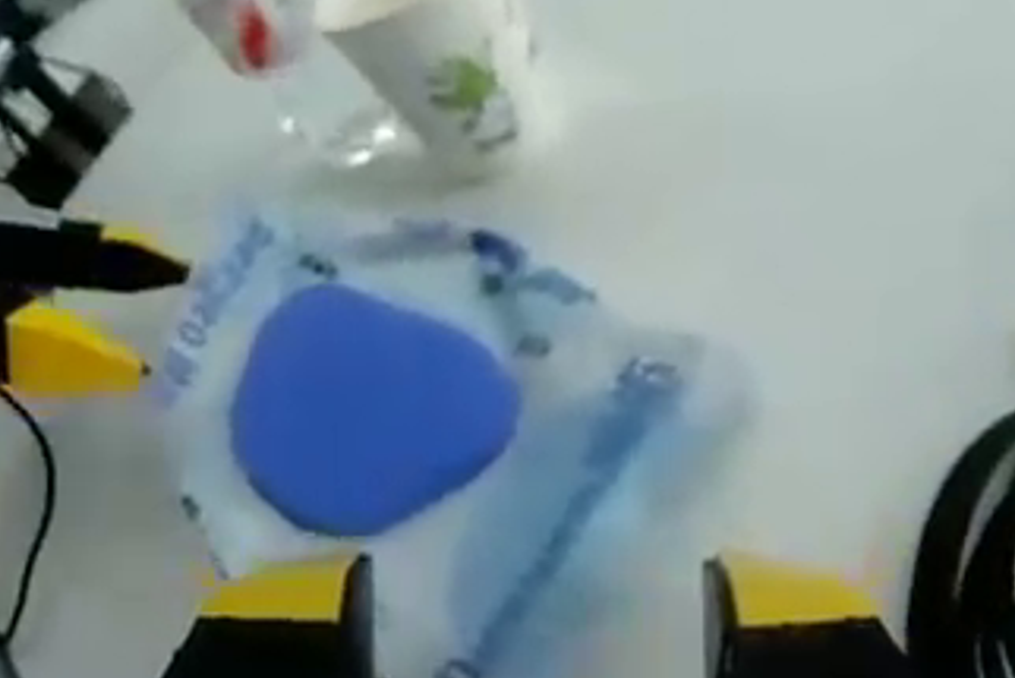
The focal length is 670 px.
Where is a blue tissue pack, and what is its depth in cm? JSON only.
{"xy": [401, 392], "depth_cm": 18.6}
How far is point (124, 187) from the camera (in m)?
0.431
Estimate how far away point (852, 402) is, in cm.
14.2
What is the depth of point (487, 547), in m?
0.149
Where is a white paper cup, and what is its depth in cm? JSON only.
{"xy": [430, 17], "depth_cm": 18.6}
